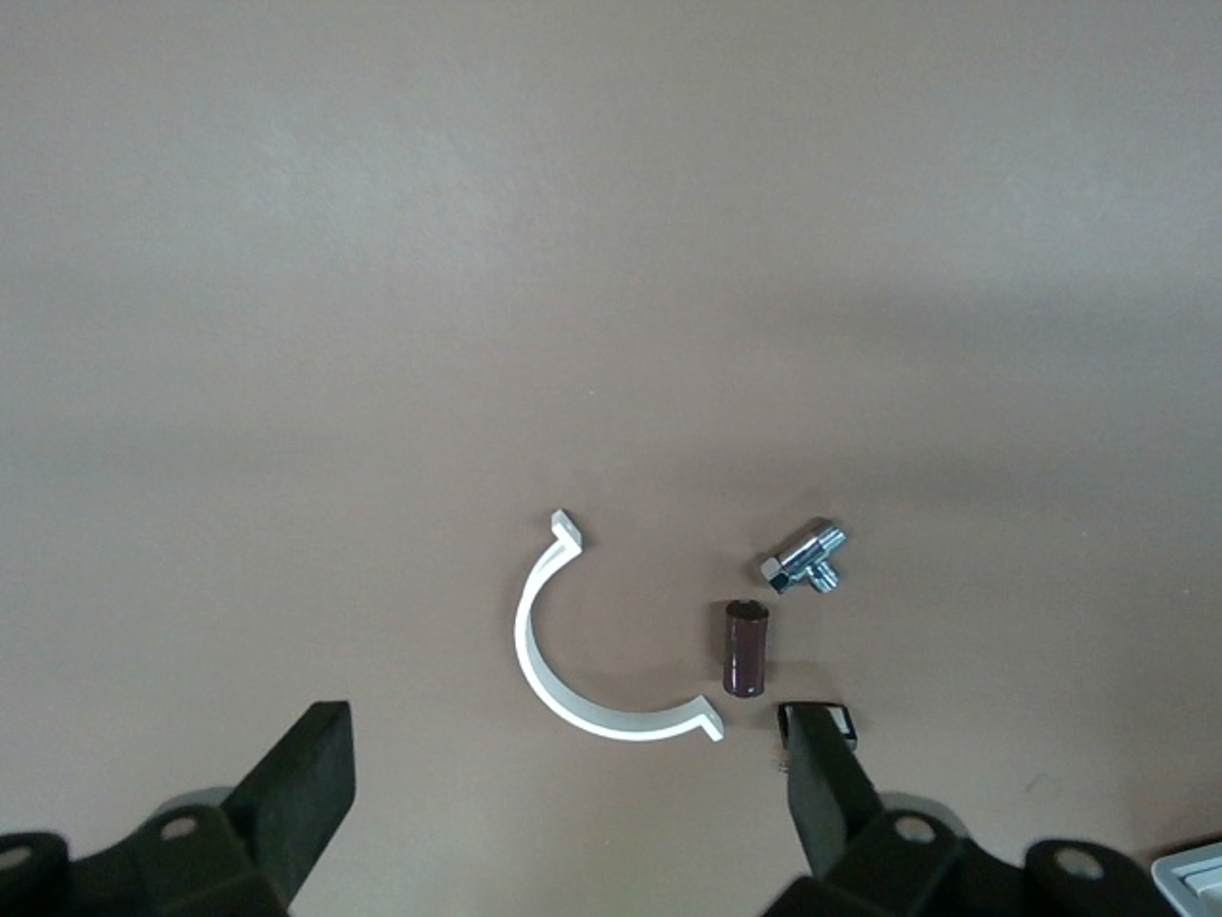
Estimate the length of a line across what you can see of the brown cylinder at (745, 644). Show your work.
True span ≈ 6.5 cm
Endpoints: (744, 696), (747, 601)
Span in pixels = √((747 - 744)² + (696 - 601)²) = 95 px
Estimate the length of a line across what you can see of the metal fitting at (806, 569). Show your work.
True span ≈ 5.5 cm
Endpoints: (778, 591), (844, 540)
Span in pixels = √((844 - 778)² + (591 - 540)²) = 83 px
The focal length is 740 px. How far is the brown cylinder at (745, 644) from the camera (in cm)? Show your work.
Distance = focal length × true span / span in pixels = 740 × 6.5 / 95 = 50.6 cm
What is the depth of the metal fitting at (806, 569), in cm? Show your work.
Distance = focal length × true span / span in pixels = 740 × 5.5 / 83 = 49.0 cm
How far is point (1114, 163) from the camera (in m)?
0.427
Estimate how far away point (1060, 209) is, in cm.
43.5
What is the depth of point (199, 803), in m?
0.111
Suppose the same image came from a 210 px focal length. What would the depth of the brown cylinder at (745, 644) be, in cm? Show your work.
Distance = focal length × true span / span in pixels = 210 × 6.5 / 95 = 14.4 cm
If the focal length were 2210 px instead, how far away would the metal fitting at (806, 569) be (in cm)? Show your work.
Distance = focal length × true span / span in pixels = 2210 × 5.5 / 83 = 146.4 cm
